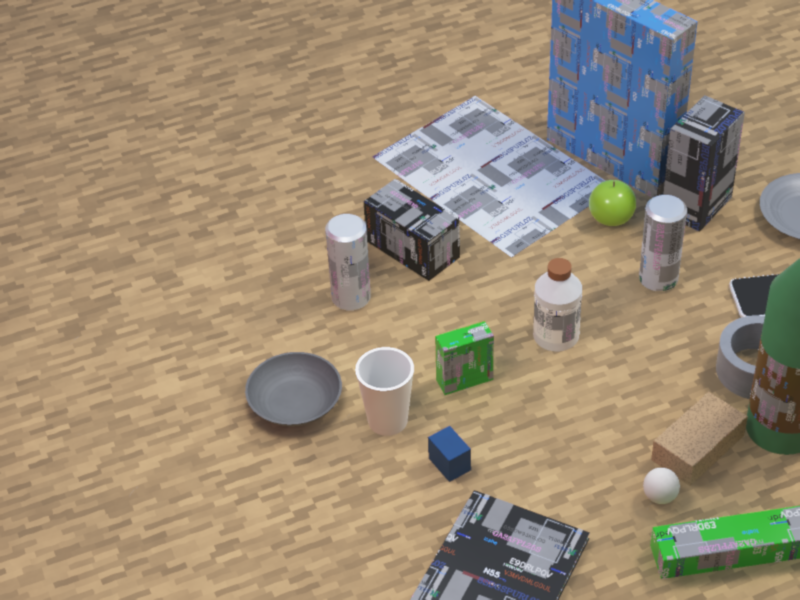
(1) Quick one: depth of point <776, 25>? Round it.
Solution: roughly 2.6 meters
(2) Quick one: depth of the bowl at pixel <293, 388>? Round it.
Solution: roughly 2.1 meters
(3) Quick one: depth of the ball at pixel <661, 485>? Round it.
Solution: roughly 1.9 meters
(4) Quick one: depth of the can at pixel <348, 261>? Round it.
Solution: roughly 2.1 meters
